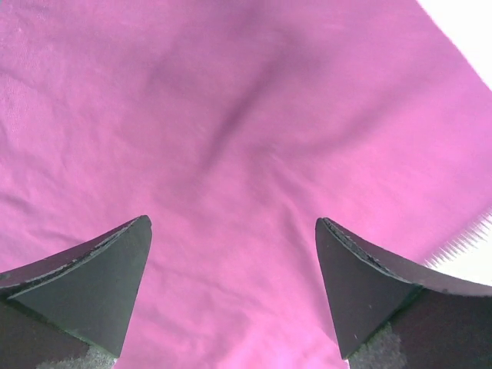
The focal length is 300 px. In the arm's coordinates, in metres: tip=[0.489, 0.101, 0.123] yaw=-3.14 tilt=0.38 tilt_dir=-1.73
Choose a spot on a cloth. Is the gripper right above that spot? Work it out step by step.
Cloth: at (234, 121)
Spot straight below the gripper: (231, 147)
Offset right in the picture ≈ 0.002 m
Offset up in the picture ≈ 0.022 m
Picture right, in the arm's axes = (cos(yaw), sin(yaw)) = (cos(-3.14), sin(-3.14)) = (-1.000, -0.002)
Picture up, in the arm's axes = (-sin(yaw), cos(yaw)) = (0.002, -1.000)
Move = offset right × picture right + offset up × picture up = 0.002 × (-1.000, -0.002) + 0.022 × (0.002, -1.000) = (-0.002, -0.022) m
Target = tip + move = (0.489, 0.101) + (-0.002, -0.022) = (0.487, 0.079) m
Length of the move = √((-0.002)² + (-0.022)²) = 0.022 m
Lined up (within 0.02 m)? 0.022 ≥ 0.02, so no
